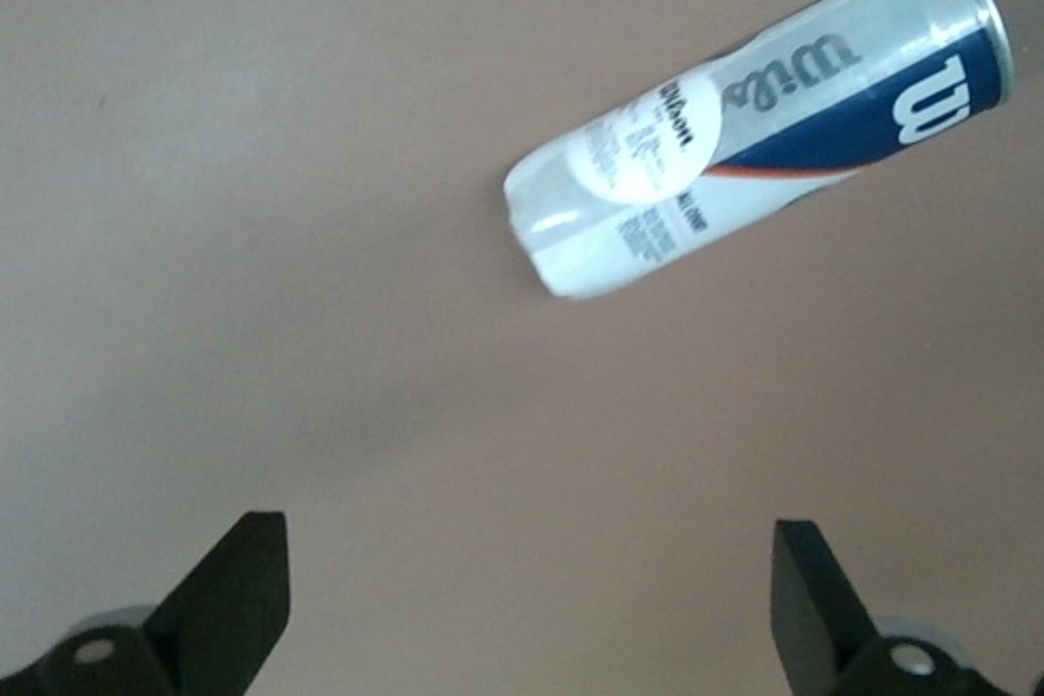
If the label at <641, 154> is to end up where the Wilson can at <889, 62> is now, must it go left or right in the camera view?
Right.
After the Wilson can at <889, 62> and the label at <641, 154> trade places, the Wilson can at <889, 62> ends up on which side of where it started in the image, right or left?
Left.
